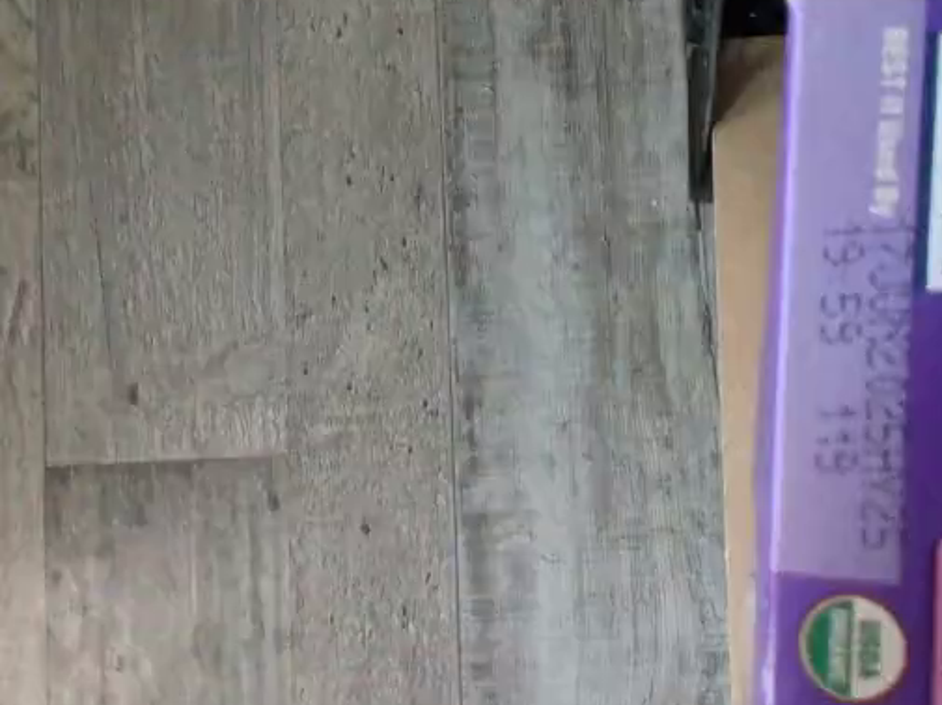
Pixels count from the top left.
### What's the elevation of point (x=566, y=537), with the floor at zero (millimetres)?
Its height is 0 millimeters.

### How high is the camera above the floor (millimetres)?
It's 382 millimeters up.

